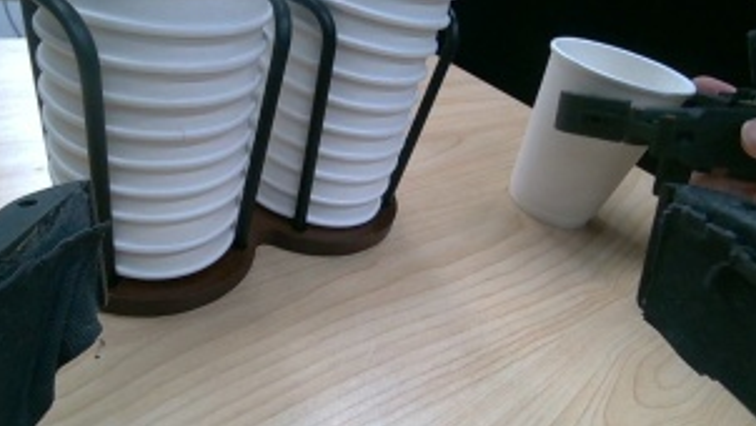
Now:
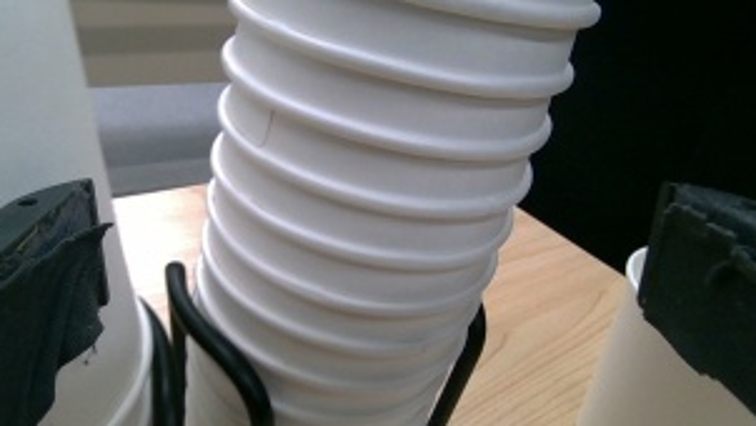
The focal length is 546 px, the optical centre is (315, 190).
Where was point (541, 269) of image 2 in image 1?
[489, 109]
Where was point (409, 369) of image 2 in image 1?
[419, 13]
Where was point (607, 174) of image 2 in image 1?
hidden
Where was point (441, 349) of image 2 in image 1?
[438, 7]
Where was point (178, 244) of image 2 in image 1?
hidden
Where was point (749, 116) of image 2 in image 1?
[665, 40]
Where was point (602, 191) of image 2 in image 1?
hidden
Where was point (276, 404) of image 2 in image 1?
[337, 33]
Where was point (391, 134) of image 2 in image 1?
out of view
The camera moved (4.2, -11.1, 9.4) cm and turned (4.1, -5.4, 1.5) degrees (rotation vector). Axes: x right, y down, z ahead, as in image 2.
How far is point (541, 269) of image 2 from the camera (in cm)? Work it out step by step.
Match in image 1: (489, 109)
Lens distortion: small
Corrected for the turn = (489, 109) rotated by (-4.1, 5.4, -1.5) degrees = (544, 141)
Shift in y = 141 - 269 = -128 px
Pixels from centre = 141 - 190 = -49 px
Depth = (focal length * move down - pixels from centre * move ahead) / shift = (546 * (-11.1) - (-49) * 9.4) / (-128) = (-6060.6 - (-460.6)) / (-128) = -5600 / (-128) = 43.8 cm
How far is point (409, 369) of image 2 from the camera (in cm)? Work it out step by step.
Match in image 1: (419, 13)
Lens distortion: small
Corrected for the turn = (419, 13) rotated by (-4.1, 5.4, -1.5) degrees = (467, 49)
Shift in y = 49 - 369 = -320 px
Pixels from centre = 49 - 190 = -141 px
Depth = (focal length * move down - pixels from centre * move ahead) / shift = (546 * (-11.1) - (-141) * 9.4) / (-320) = (-6060.6 - (-1325.4)) / (-320) = -4735.2 / (-320) = 14.8 cm
